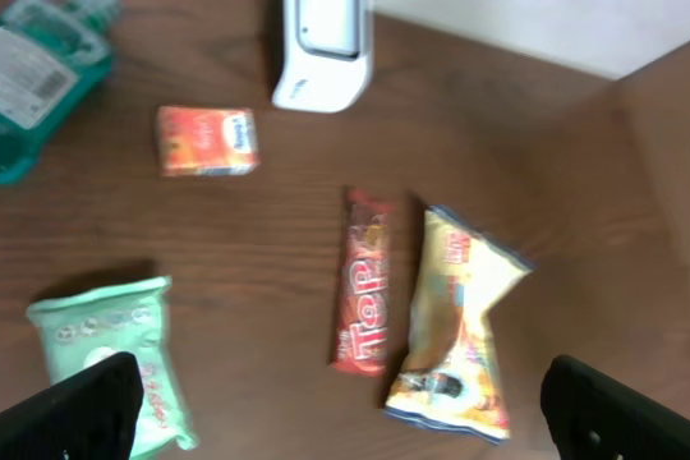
Would the horizontal pixel coordinate of the centre be smaller than that of the green wipes pack?
Answer: No.
Would turning the camera left swing it away from or toward the green wipes pack?
Answer: Toward.
